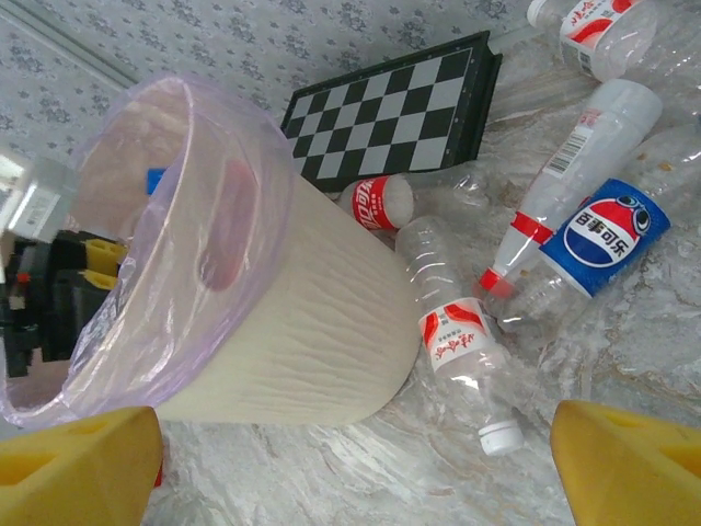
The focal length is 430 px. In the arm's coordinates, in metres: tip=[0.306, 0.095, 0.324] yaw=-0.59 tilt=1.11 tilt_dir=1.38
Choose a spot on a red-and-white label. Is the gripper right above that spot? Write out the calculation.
Red-and-white label: pixel (458, 333)
Spot straight below the gripper: (619, 480)
Gap right in the image ≈ -0.078 m
Gap up in the image ≈ 0.111 m
Image right, in the arm's axes = (cos(yaw), sin(yaw)) = (cos(-0.59), sin(-0.59)) = (0.831, -0.556)
Image up, in the arm's axes = (-sin(yaw), cos(yaw)) = (0.556, 0.831)
Move = gap right × image right + gap up × image up = -0.078 × (0.831, -0.556) + 0.111 × (0.556, 0.831) = (-0.003, 0.136) m
New position = tip + move = (0.306, 0.095) + (-0.003, 0.136) = (0.303, 0.231) m
Distance to move = √((-0.003)² + 0.136²) = 0.136 m
Lined up (within 0.02 m)? 0.136 ≥ 0.02, so no
